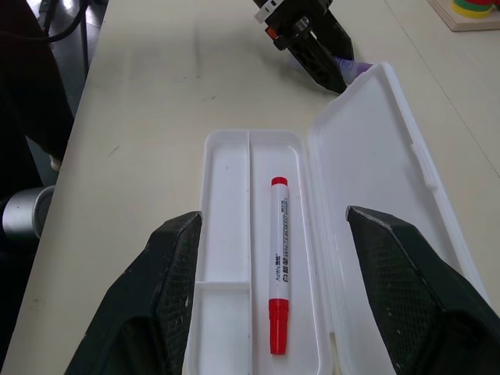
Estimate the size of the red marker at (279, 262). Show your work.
Real span ≈ 12.9 cm
Endpoints: (278, 354), (281, 177)
Span in pixels = √((281 − 278)² + (354 − 177)²) = 177 px
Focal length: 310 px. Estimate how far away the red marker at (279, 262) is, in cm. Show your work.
Depth = focal length × real span ÷ span in pixels = 310 × 12.9 ÷ 177 = 22.6 cm
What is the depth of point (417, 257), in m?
0.07
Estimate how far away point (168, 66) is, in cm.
33.3
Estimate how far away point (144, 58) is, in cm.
33.8
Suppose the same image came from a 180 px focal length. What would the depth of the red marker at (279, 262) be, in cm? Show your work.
Depth = focal length × real span ÷ span in pixels = 180 × 12.9 ÷ 177 = 13.1 cm
